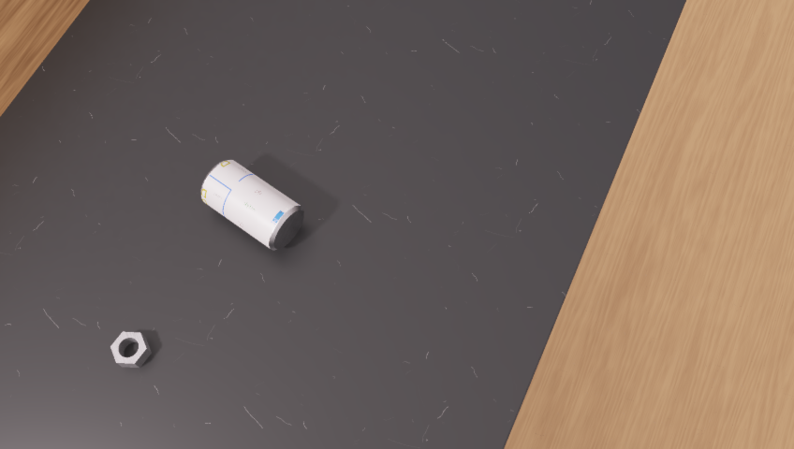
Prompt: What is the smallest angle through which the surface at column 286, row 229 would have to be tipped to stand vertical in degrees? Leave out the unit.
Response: 0

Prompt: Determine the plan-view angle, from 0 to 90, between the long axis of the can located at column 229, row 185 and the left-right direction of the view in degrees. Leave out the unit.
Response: 36

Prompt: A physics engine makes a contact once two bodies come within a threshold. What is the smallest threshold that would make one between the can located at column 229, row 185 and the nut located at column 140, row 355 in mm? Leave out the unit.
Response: 175

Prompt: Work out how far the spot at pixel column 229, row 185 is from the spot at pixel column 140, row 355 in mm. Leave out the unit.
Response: 232

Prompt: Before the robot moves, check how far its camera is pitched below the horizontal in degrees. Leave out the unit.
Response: 66

